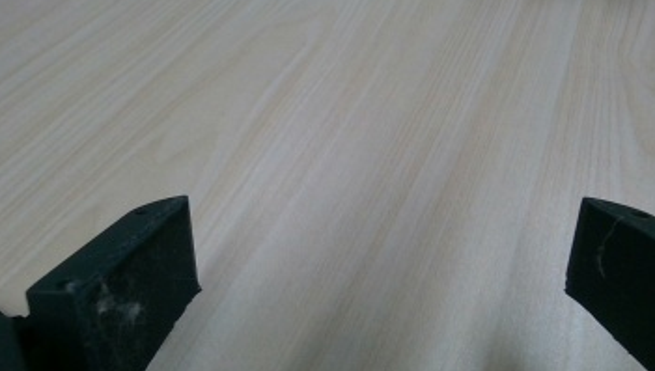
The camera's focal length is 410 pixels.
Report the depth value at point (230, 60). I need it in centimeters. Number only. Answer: 21.1
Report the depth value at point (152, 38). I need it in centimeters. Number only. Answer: 23.1
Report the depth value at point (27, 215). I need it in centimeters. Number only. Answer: 16.7
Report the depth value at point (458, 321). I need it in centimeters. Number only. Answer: 12.3
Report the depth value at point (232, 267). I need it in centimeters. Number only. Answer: 14.3
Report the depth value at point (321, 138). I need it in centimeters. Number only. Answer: 17.3
